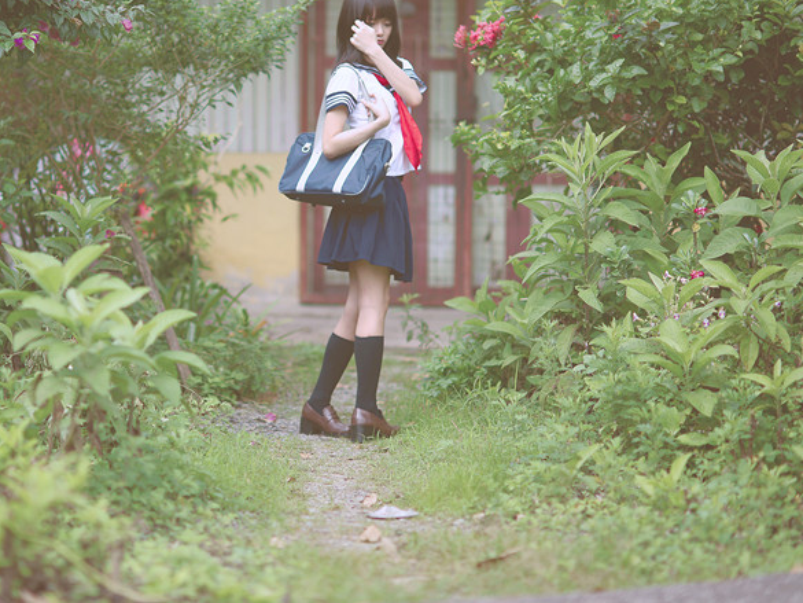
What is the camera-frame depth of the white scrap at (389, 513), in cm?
722.0
